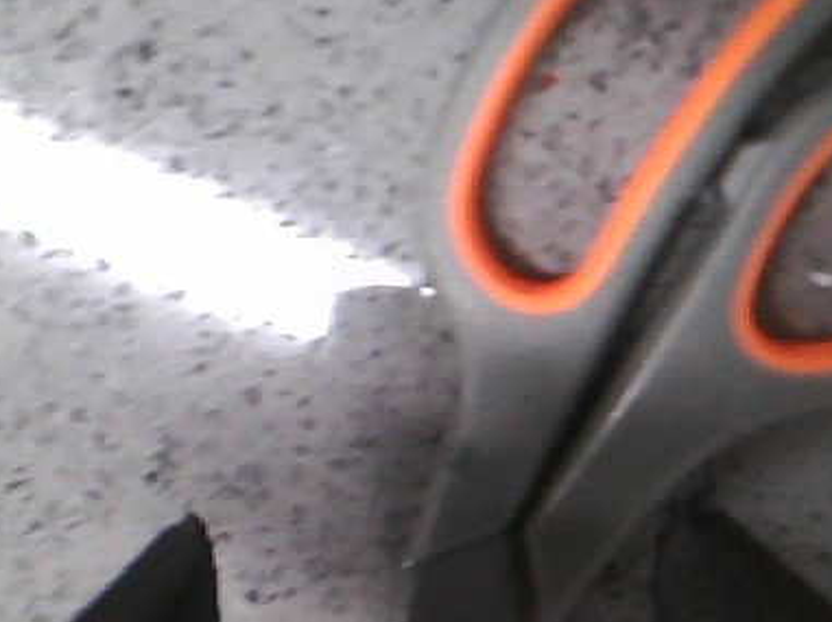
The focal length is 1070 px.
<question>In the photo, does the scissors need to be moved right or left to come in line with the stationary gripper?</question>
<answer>Left.</answer>
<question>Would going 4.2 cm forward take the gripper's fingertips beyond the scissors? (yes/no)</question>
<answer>Yes.</answer>
